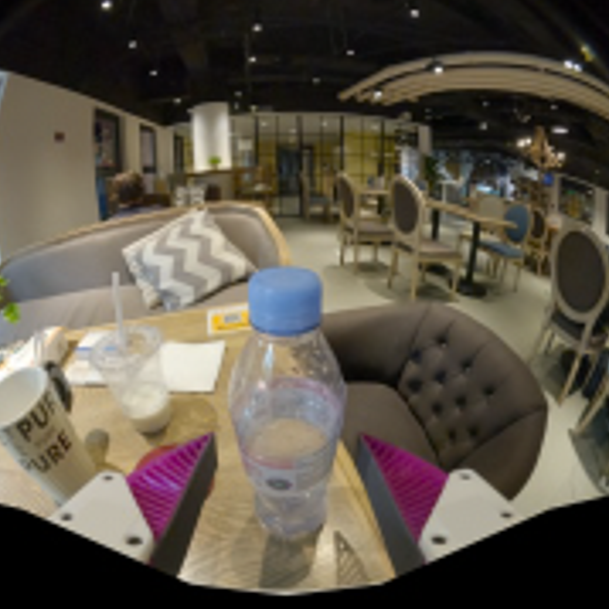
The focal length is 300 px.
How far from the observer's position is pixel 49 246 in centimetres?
115.7

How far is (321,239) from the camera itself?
433.2 centimetres

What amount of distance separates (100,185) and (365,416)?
4139mm

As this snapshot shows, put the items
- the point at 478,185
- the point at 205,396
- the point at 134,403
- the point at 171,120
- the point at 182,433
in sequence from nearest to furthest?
the point at 134,403 → the point at 182,433 → the point at 205,396 → the point at 171,120 → the point at 478,185

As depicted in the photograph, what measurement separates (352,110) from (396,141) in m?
1.388

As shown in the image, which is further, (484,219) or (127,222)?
(484,219)

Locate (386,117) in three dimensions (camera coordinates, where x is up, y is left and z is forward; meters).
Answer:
(4.115, -1.829, 5.363)

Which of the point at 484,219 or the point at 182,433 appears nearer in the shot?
the point at 182,433

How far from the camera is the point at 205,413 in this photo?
1.097ft

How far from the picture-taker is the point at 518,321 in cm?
212.4

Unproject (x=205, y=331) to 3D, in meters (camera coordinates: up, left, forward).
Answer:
(-0.047, 0.177, 0.513)

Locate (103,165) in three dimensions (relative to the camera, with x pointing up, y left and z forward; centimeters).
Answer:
(202.9, 274.8, 308.8)

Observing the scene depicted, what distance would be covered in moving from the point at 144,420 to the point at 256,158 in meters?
6.417

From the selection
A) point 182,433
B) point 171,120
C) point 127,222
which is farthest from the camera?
point 171,120

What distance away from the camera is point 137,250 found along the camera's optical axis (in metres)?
1.203

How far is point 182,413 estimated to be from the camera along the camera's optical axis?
1.082 ft

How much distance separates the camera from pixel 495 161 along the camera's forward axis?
17.631 feet

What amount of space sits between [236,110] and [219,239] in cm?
533.6

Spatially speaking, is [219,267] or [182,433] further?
[219,267]

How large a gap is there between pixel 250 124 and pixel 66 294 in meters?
5.666

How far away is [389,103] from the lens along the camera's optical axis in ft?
16.927

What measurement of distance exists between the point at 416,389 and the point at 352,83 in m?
5.628

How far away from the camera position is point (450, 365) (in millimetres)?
618
